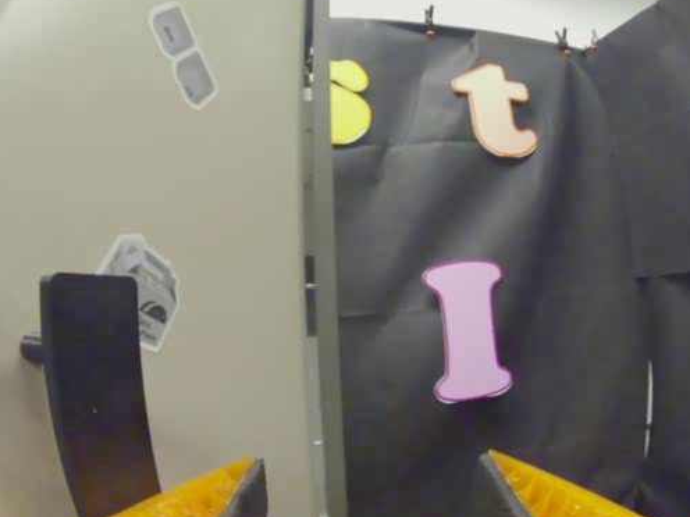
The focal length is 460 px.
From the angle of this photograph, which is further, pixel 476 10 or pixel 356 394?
pixel 476 10

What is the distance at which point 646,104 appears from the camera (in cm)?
80.6

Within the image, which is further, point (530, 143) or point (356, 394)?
point (530, 143)

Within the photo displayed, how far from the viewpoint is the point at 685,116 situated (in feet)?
2.299

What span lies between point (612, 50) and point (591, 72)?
0.103 m

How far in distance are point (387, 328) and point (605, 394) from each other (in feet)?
1.760

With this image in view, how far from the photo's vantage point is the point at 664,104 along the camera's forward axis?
75.2 cm

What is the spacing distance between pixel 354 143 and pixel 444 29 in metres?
0.475

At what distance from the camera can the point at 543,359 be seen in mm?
852

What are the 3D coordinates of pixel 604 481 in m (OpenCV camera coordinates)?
(0.624, 0.595, 0.807)

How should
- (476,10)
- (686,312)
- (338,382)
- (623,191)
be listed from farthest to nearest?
(476,10)
(623,191)
(686,312)
(338,382)

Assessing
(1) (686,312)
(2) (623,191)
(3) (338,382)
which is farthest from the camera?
(2) (623,191)

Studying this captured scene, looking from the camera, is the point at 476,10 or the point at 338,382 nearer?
the point at 338,382

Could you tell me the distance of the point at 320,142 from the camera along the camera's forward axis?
1.094ft

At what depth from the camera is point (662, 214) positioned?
31.47 inches

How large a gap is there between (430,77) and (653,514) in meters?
1.360

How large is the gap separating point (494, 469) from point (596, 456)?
977 mm

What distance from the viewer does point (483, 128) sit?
0.937 metres

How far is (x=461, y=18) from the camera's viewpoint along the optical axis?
1009mm

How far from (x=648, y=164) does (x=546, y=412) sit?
26.71 inches

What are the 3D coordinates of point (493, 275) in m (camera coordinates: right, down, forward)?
(0.298, 0.037, 0.863)

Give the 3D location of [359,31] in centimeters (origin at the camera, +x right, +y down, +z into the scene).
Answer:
(3.2, -64.9, 98.4)

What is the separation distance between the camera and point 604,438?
2.691ft
